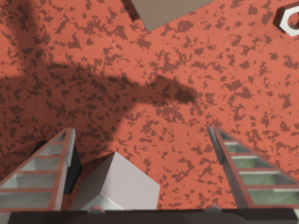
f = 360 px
Q1. Is the distance from the camera to the spot at (207,144) smaller than the distance from the camera to the spot at (264,0)?
Options: Yes | No
A1. No

Q2. Please identify which of the spot at (169,86) and the spot at (267,4) is nearest the camera.
Options: the spot at (169,86) | the spot at (267,4)
A2. the spot at (267,4)

Q3. Can you estimate how far the spot at (85,49) is from the spot at (207,144)?
Options: 62 mm | 111 mm
A3. 111 mm

Q4. What depth does the camera see the spot at (85,49) at?
Options: 343 mm | 241 mm | 119 mm | 169 mm
A4. 241 mm

